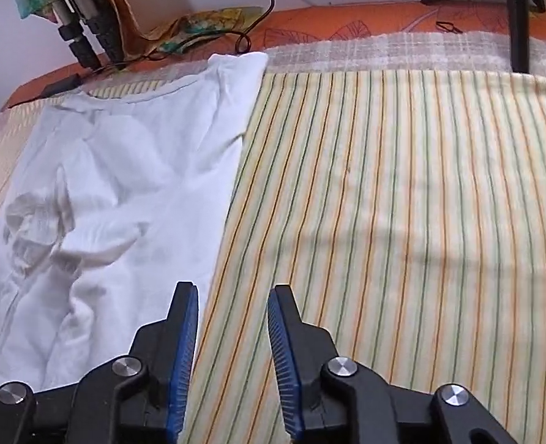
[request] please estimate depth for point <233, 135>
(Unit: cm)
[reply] 25.1
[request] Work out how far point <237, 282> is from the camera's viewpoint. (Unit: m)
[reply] 0.195
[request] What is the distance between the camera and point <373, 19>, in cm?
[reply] 30.6
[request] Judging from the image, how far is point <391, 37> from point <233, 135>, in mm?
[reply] 161
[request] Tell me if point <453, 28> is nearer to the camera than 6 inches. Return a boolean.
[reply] false
